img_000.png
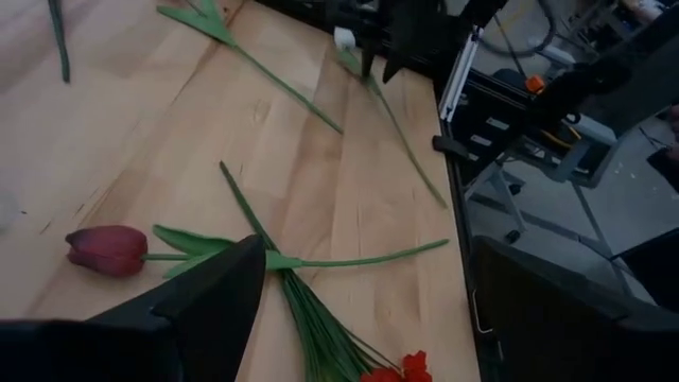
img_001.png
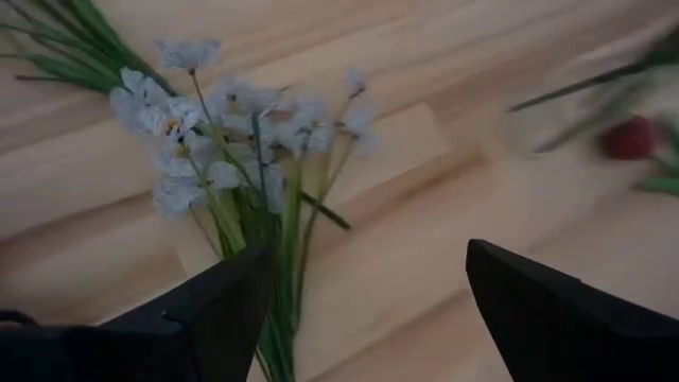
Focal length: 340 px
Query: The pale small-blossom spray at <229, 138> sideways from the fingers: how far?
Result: 87 millimeters to the left.
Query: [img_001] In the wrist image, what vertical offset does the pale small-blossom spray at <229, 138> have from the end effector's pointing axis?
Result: 11 millimeters up.
